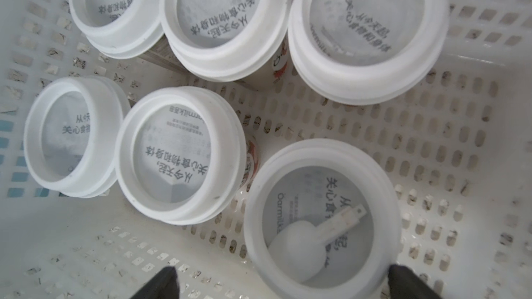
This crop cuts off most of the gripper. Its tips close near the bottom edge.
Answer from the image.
**What's the straight-line gap from fingertip to the basket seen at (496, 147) (cm)? Roughly is fine. Digits only.**
16

**Looking down from my wrist, is the white-rimmed cup seen at (79, 111) off to my left?**
yes

**How far in front of the end effector tip, along its axis, is the white-rimmed cup seen at (79, 111) (cm)? Roughly is fine. Digits only.**
8

